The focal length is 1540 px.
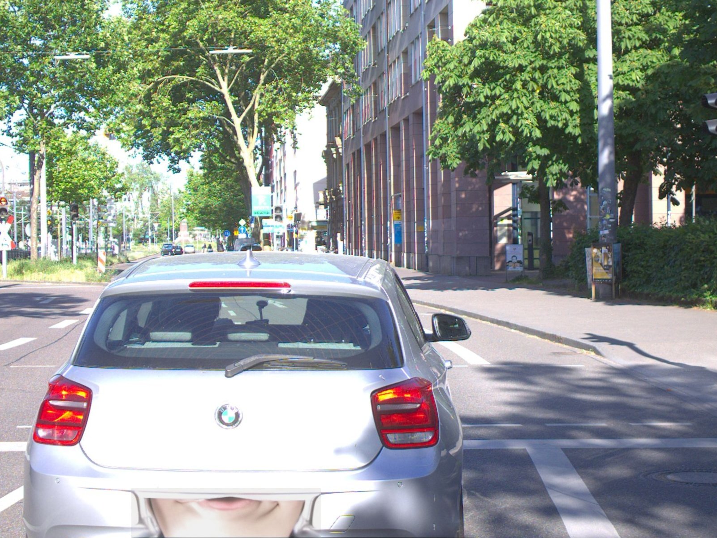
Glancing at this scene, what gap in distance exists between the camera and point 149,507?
19.8ft

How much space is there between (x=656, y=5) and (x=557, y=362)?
63.5ft

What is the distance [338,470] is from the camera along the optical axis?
18.4 ft

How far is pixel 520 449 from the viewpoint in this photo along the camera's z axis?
436 inches

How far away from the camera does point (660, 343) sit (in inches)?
812

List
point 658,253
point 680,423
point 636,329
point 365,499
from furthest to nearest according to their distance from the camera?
point 658,253 → point 636,329 → point 680,423 → point 365,499

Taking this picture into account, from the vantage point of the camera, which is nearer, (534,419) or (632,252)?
(534,419)

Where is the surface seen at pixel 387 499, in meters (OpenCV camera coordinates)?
(0.10, 0.83, 5.56)

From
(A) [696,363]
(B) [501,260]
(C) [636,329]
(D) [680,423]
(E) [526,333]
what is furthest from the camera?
(B) [501,260]

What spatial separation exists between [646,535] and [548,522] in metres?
0.55

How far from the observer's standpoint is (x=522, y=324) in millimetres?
27340

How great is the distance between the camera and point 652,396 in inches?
588

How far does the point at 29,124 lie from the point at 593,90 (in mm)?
30443

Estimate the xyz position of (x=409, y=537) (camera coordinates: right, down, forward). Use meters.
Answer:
(0.19, 0.97, 5.60)

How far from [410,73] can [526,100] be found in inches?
1728

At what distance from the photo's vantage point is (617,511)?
27.9 ft

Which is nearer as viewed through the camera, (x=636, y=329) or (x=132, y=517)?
(x=132, y=517)

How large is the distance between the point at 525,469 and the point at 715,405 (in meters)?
4.87

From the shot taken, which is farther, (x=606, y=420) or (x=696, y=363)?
(x=696, y=363)

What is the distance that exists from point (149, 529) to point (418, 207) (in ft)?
229

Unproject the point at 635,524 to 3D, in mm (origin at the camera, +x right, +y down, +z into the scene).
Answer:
(1456, 1335, 8104)

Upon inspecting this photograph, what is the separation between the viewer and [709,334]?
72.2ft

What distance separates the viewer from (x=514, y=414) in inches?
529
